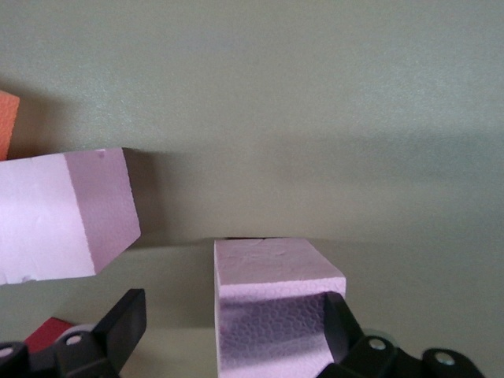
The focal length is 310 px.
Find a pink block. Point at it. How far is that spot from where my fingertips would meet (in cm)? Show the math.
Where the fingertips would meet: at (235, 307), depth ≈ 16.4 cm
Pink block: at (272, 281), depth ≈ 14.2 cm
Ahead = object depth − fingertip depth = 14.2 − 16.4 = -2.2 cm
Right of the fingertips ≈ 1.9 cm
Down from the fingertips ≈ -2.1 cm
Distance = √(ahead² + right² + down²) = √((-2.2)² + 1.9² + (-2.1)²) = 3.6 cm
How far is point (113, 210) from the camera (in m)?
0.170
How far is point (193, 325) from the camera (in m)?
0.216
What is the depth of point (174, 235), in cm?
20.3
